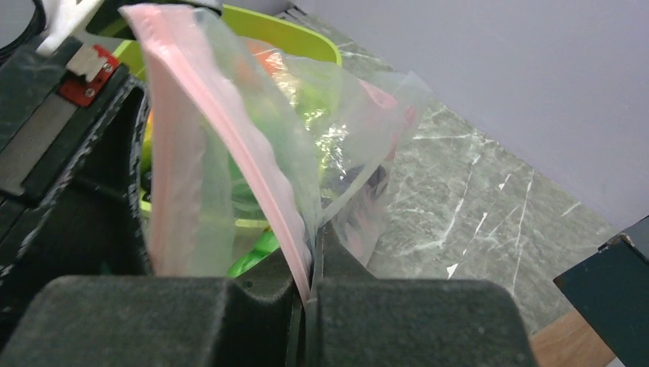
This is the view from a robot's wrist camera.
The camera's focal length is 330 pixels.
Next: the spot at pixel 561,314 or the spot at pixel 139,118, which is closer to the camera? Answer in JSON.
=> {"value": "spot at pixel 139,118"}
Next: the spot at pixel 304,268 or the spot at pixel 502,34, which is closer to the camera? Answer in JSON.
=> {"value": "spot at pixel 304,268"}
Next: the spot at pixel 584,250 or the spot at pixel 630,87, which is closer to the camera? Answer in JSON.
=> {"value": "spot at pixel 630,87"}
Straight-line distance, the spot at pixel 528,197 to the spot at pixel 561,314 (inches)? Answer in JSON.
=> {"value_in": 7.3}
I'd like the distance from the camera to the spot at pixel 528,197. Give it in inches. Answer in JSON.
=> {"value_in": 21.5}
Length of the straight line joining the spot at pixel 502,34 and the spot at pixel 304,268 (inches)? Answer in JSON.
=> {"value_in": 21.9}
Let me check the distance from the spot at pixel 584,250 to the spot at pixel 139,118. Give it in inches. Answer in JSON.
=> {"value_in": 24.6}
